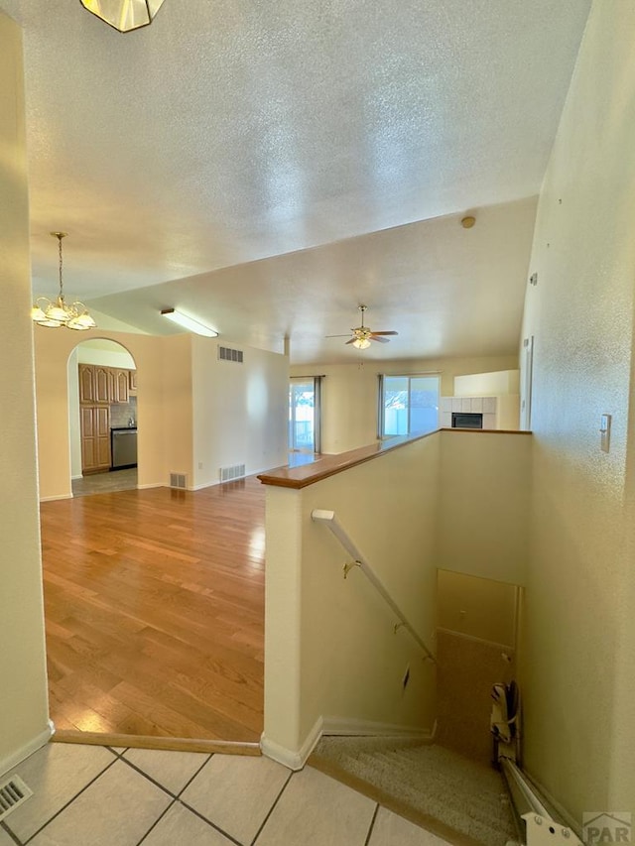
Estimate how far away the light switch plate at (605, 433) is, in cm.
117.2
